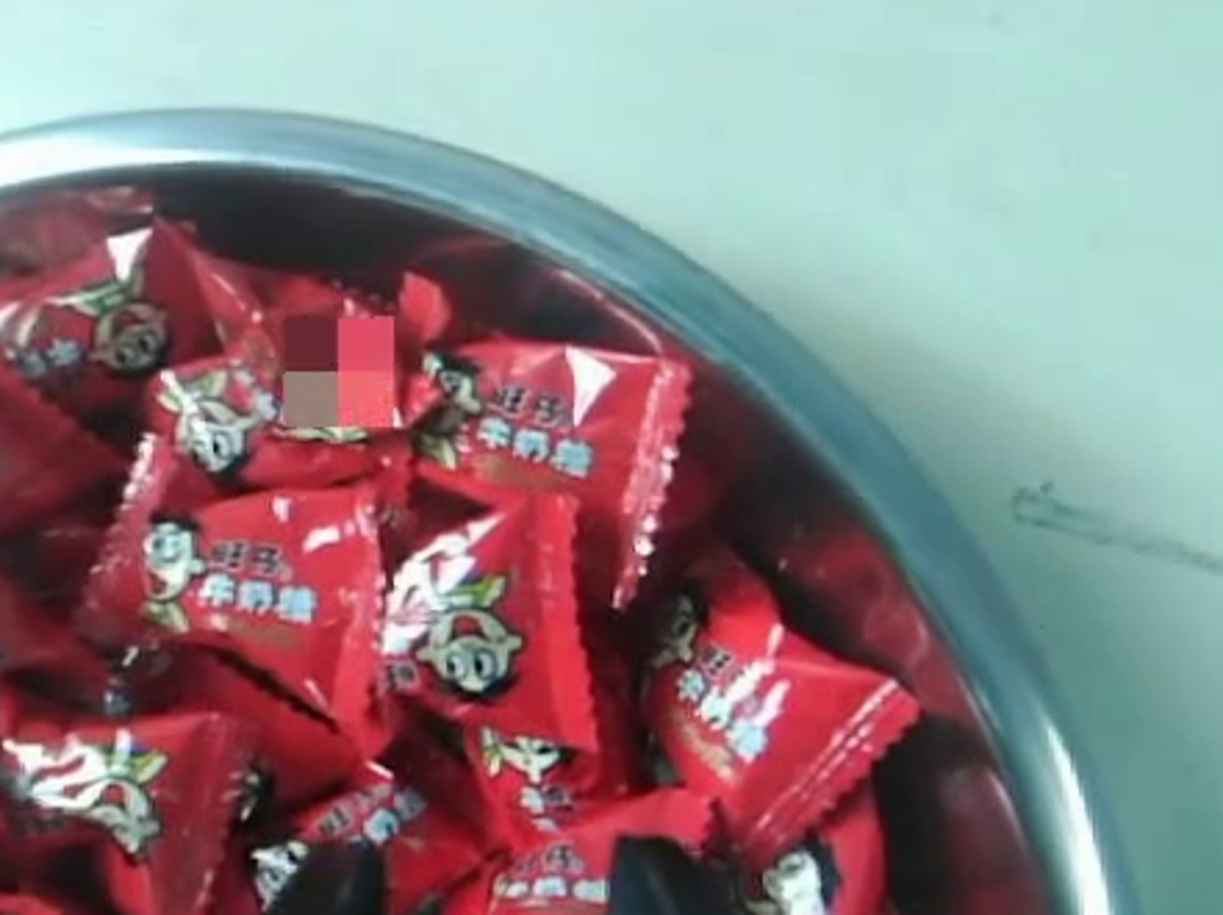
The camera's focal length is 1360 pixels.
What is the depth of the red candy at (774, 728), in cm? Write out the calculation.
Actual span ≈ 3.0 cm
Edge pixels: (661, 629), (847, 792)
Span in pixels = √((847 - 661)² + (792 - 629)²) = 247 px
Depth = focal length × actual span / span in pixels = 1360 × 3.0 / 247 = 16.5 cm
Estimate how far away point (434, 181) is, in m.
0.163
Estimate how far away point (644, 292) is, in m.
0.156
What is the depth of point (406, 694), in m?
0.168
